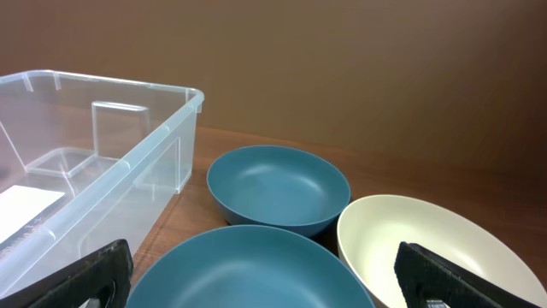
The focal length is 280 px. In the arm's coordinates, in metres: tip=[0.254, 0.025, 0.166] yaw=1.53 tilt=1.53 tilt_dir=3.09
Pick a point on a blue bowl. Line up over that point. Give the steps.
Blue bowl: at (278, 187)
Spot straight below the gripper: below the image
Gap right in the image ≈ 0.031 m
Gap up in the image ≈ 0.312 m
Image right, in the arm's axes = (cos(yaw), sin(yaw)) = (cos(1.53), sin(1.53)) = (0.041, 0.999)
Image up, in the arm's axes = (-sin(yaw), cos(yaw)) = (-0.999, 0.041)
Move = gap right × image right + gap up × image up = 0.031 × (0.041, 0.999) + 0.312 × (-0.999, 0.041) = (-0.310, 0.044) m
Target = tip + move = (0.254, 0.025) + (-0.310, 0.044) = (-0.056, 0.069) m
Distance to move = √((-0.310)² + 0.044²) = 0.313 m
Lined up before the move (within 0.02 m)? 0.313 ≥ 0.02, so no
